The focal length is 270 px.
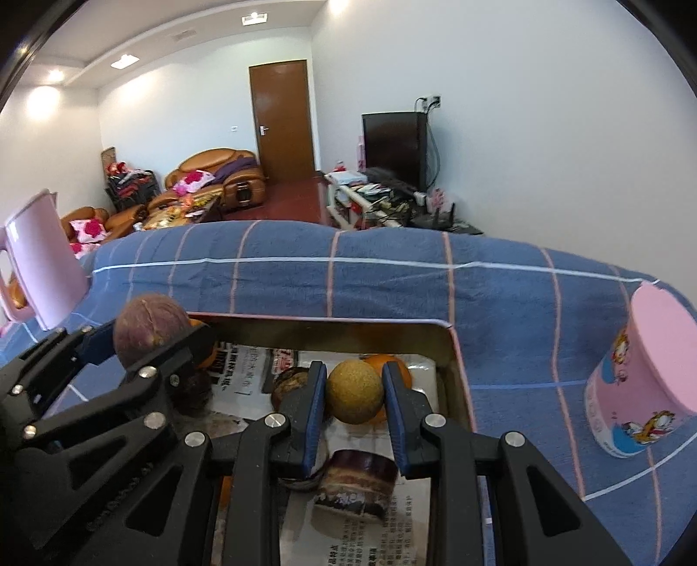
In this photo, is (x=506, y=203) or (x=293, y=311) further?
(x=506, y=203)

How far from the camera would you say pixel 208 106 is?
108.97 inches

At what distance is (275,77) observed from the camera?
288.0 centimetres

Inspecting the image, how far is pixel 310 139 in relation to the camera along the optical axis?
12.045 feet

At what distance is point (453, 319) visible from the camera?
17.9 cm

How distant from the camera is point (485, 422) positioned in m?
0.14

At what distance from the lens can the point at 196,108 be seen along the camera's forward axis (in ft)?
8.86

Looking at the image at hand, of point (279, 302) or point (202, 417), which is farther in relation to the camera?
point (279, 302)

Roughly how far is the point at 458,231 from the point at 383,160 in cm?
80.4

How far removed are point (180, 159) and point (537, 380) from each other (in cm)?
453.3

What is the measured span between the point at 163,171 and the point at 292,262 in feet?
14.54

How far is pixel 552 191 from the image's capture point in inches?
27.49

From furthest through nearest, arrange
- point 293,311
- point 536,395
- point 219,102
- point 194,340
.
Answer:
point 219,102 → point 293,311 → point 536,395 → point 194,340

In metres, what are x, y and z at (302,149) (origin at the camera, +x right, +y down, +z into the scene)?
(-0.778, -2.386, 3.722)

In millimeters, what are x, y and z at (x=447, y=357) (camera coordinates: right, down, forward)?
(57, 34, 149)

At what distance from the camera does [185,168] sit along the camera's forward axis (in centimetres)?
287.7

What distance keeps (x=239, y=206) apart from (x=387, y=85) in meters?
2.17

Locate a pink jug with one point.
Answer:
(43,270)

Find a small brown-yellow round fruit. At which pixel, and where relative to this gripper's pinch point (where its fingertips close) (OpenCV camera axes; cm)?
(353, 392), offset (0.0, -0.1, -3.1)

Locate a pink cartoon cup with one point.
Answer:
(649, 374)

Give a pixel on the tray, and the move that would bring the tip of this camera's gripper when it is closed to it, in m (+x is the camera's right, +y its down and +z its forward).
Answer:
(452,349), offset (0.054, -0.009, 0.008)

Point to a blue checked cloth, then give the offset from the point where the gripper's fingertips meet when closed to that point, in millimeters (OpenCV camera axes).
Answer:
[392,278], offset (28, -52, 62)
